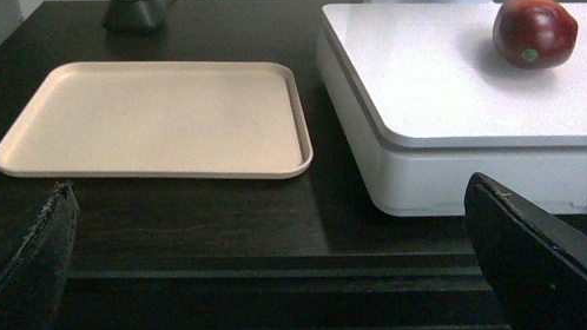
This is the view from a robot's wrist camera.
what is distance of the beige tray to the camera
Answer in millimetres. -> 517 mm
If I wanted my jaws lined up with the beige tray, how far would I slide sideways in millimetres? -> left 146 mm
